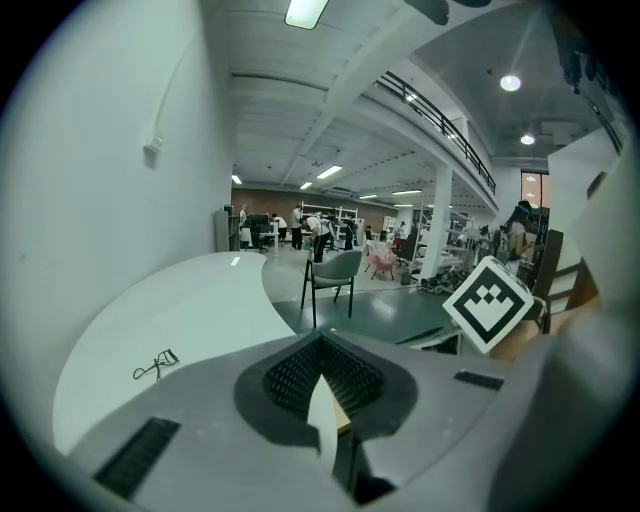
the spot at (294, 274) camera range: 3.25m
distance from the spot at (307, 193) to the spot at (294, 274): 3.28m
lens-to-spot at (421, 177) distance: 3.78m
the spot at (438, 246) z distance from camera: 2.58m
sensor-to-spot at (416, 325) distance: 1.50m
sensor-to-spot at (338, 303) distance: 1.91m
